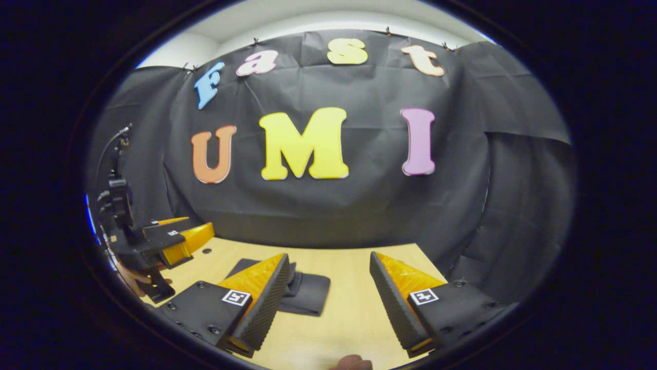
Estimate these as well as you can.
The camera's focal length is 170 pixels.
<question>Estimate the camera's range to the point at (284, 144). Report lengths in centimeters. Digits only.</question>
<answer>62.2</answer>
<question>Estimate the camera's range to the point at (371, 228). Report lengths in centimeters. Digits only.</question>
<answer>68.9</answer>
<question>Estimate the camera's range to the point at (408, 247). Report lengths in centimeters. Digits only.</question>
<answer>66.6</answer>
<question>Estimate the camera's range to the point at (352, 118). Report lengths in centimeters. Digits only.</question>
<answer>59.2</answer>
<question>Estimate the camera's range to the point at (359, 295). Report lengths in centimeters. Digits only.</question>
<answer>41.0</answer>
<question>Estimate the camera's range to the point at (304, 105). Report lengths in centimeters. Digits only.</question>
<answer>59.1</answer>
